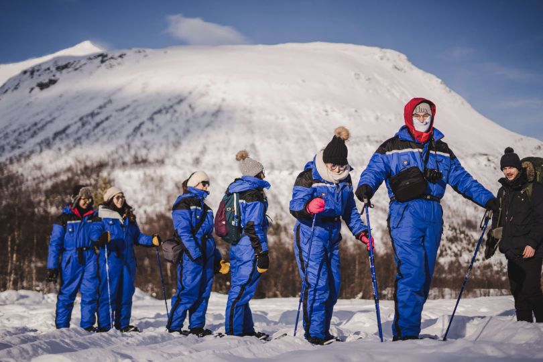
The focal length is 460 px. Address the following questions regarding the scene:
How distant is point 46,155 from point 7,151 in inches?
373

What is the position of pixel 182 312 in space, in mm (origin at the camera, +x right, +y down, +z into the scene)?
(-1276, 1869, 6496)

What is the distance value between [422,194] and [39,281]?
42131 millimetres

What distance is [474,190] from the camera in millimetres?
4809

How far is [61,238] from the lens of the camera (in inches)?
313

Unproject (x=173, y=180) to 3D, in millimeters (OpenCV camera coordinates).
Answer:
(-14042, -48, 65125)

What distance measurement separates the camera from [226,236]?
592 centimetres

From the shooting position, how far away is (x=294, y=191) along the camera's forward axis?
211 inches

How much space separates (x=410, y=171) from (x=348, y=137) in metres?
1.24

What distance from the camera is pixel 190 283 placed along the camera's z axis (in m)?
6.55

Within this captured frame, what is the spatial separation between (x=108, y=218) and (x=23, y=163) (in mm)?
76069

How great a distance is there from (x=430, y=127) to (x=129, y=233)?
5373mm

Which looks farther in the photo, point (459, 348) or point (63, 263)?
point (63, 263)

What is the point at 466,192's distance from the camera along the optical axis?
16.1ft

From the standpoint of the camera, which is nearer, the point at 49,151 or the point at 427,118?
the point at 427,118

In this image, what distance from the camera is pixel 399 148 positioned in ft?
15.9

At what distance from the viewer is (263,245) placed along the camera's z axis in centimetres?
576

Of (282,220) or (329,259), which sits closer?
(329,259)

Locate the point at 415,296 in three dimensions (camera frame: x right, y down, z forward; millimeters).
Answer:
(1410, 1134, 4465)

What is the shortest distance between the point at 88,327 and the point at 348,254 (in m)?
37.0

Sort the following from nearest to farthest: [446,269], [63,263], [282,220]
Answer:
[63,263] < [446,269] < [282,220]

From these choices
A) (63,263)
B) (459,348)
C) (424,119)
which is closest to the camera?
(459,348)

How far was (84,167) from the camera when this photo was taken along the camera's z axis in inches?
2744
